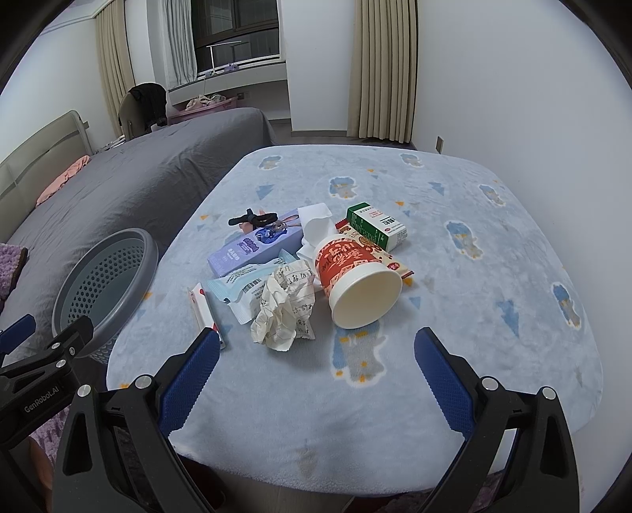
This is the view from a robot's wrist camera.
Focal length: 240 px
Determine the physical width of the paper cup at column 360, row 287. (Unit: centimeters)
6.0 centimeters

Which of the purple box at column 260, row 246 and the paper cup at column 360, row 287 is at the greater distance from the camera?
the purple box

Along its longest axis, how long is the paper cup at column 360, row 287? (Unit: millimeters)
92 millimeters

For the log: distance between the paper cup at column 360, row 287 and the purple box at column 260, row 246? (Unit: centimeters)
13.6 centimeters

